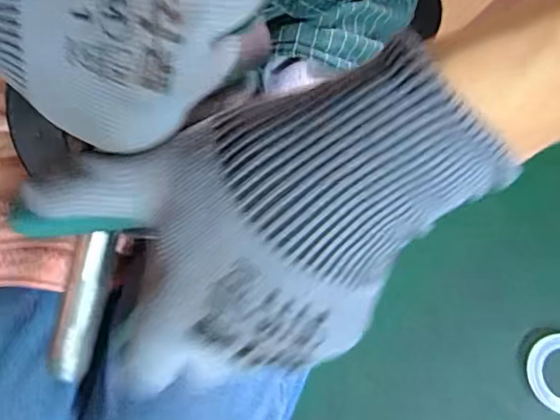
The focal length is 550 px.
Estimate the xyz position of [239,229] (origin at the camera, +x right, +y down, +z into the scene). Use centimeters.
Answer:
(-1.2, 0.5, 16.7)

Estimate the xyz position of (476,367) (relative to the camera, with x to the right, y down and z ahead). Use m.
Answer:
(0.146, 0.116, 0.430)

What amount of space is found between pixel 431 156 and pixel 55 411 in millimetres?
244

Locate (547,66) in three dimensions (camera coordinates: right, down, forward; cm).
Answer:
(7.5, -4.1, 15.7)

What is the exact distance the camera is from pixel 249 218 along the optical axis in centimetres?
16.6

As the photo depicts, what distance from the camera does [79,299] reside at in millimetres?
233

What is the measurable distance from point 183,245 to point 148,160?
0.030 meters

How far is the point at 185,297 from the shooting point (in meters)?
0.177

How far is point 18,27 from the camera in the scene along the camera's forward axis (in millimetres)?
160

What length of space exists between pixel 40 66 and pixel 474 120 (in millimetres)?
130

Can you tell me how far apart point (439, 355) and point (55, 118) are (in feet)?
1.123

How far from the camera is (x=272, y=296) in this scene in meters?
0.177

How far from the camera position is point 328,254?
0.559 feet

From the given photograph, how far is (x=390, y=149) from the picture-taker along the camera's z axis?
0.156 m

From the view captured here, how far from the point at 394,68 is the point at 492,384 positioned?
34.7cm

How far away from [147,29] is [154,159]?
0.045 meters

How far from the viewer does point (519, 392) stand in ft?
1.408

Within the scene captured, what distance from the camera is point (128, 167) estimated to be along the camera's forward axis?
179 mm
